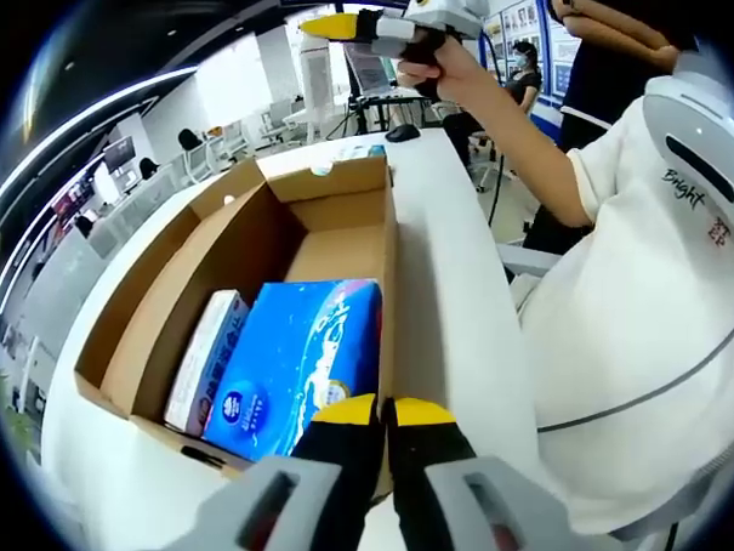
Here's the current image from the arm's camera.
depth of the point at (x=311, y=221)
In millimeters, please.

331 millimeters

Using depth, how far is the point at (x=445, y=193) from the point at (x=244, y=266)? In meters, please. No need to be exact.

0.30 meters

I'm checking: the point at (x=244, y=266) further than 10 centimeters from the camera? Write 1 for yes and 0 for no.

1

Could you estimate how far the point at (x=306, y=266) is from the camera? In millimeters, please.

296 millimeters

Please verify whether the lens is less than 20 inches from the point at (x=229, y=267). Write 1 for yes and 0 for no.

1

